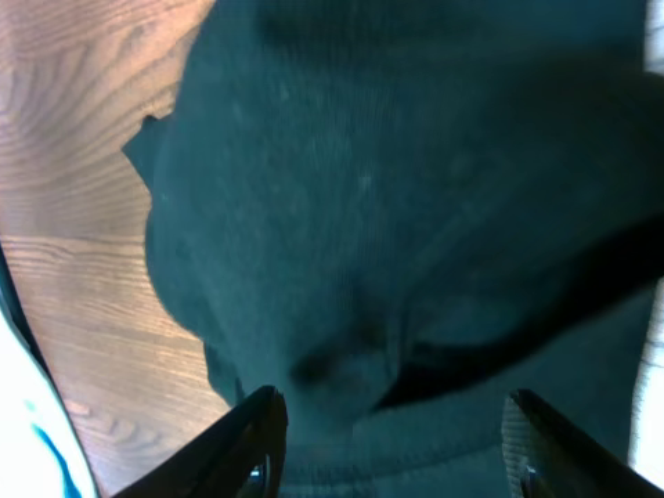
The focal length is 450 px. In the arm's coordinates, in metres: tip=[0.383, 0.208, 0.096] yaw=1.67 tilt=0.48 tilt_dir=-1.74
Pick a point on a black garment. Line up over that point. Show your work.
Black garment: pixel (432, 174)
Spot straight below the gripper: (500, 274)
Offset right in the image ≈ -0.031 m
Offset up in the image ≈ 0.036 m
Image right, in the arm's axes = (cos(yaw), sin(yaw)) = (cos(1.67), sin(1.67)) = (-0.099, 0.995)
Image up, in the arm's axes = (-sin(yaw), cos(yaw)) = (-0.995, -0.099)
Move = offset right · image right + offset up · image up = -0.031 · (-0.099, 0.995) + 0.036 · (-0.995, -0.099) = (-0.033, -0.034) m
Goal = tip + move = (0.383, 0.208) + (-0.033, -0.034) = (0.350, 0.174) m
Length of the move = √((-0.033)² + (-0.034)²) = 0.047 m
Lined up before moving (within 0.02 m)? 0.047 ≥ 0.02, so no
